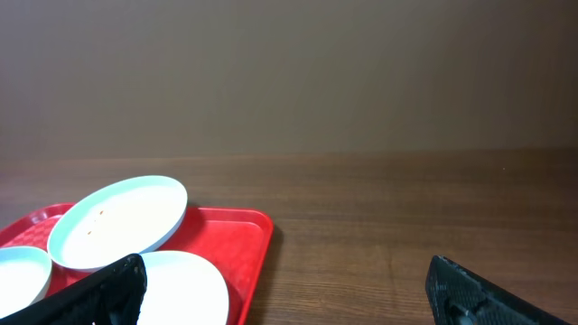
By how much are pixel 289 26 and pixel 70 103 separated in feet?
1.701

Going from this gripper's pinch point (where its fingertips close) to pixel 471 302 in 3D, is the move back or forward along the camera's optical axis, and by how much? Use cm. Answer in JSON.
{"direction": "back", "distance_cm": 2.2}

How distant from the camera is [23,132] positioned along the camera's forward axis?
704mm

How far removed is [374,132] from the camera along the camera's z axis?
0.587 meters

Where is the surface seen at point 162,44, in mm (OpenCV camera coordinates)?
(-241, -227, 566)

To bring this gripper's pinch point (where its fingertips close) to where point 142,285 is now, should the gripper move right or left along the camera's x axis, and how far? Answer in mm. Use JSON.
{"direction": "left", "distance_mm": 46}

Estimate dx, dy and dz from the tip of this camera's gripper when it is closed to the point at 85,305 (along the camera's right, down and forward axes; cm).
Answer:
(-4.7, -0.1, -2.7)

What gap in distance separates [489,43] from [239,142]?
1.619 feet

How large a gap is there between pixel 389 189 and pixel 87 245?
44.6 centimetres

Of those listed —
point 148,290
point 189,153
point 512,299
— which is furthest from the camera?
point 189,153

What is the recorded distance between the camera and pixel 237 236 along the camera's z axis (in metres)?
0.393

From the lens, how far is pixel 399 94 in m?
0.548

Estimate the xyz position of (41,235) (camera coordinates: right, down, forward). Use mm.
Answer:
(-365, 110, 431)

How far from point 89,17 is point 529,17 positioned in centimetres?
78.0

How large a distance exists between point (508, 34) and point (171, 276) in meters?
0.622

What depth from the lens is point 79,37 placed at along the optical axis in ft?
1.910

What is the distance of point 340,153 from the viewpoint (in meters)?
0.608

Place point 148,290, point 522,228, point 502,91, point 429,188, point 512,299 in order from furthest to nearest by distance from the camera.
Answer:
point 502,91 → point 429,188 → point 522,228 → point 148,290 → point 512,299

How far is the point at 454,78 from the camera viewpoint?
52.2 centimetres

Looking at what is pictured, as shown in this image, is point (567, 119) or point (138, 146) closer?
point (567, 119)

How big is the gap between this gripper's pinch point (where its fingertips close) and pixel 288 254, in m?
0.274

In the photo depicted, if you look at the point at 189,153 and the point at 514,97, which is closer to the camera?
the point at 514,97

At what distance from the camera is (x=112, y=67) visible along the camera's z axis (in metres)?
0.601

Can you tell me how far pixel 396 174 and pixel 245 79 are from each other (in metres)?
0.335

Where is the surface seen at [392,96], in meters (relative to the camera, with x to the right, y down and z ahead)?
(0.200, -0.123, 0.551)

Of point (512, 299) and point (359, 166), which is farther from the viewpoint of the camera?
point (359, 166)

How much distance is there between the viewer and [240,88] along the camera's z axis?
0.585m
